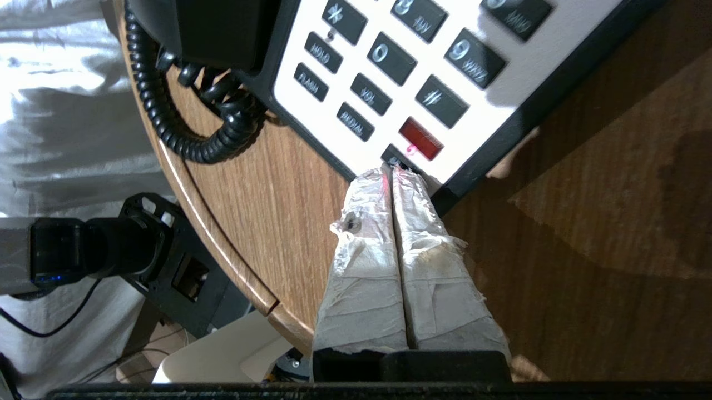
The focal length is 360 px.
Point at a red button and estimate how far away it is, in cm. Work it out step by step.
Pixel: (420, 138)
Endpoints: (403, 124), (438, 154)
Apparent size = sqrt((438 - 403)^2 + (154 - 124)^2) = 46 px
True size ≈ 1.5 cm
Depth = focal length * true size / apparent size = 360 * 1.5 / 46 = 11.7 cm
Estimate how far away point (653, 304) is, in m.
0.131
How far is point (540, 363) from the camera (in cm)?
16.2
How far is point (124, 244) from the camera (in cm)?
49.0
